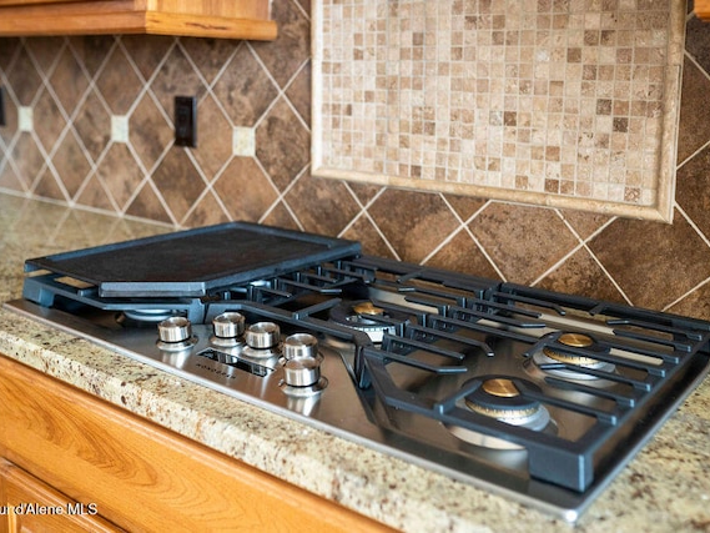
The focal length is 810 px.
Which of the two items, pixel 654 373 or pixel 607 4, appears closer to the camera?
pixel 654 373

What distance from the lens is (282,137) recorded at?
5.34 ft

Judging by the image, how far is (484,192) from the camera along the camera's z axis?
134cm

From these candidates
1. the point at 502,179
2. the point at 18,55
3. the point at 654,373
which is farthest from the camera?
the point at 18,55

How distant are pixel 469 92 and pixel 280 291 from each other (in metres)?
0.45

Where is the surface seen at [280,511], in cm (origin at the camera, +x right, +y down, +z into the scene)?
(-8, 25, 85)

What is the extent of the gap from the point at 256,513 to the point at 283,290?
45 centimetres

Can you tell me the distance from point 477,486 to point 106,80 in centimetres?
156

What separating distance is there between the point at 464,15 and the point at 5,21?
3.09 feet

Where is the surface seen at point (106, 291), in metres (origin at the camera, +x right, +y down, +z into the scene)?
(-0.34, 0.03, 1.13)

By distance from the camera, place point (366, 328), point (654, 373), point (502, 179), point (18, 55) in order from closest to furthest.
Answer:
point (654, 373) < point (366, 328) < point (502, 179) < point (18, 55)

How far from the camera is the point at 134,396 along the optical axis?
37.5 inches

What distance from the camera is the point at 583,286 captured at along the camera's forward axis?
1.27 meters

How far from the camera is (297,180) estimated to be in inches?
63.7

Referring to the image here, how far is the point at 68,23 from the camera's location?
1.51 meters

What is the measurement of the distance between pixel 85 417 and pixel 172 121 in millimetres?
948

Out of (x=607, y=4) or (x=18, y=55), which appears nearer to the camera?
(x=607, y=4)

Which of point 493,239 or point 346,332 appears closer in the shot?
point 346,332

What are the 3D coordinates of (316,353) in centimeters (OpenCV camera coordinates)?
(-5, 11, 99)

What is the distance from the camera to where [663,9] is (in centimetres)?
113

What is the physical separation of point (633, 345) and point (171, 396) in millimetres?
614

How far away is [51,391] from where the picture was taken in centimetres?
109

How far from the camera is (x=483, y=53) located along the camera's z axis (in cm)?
130
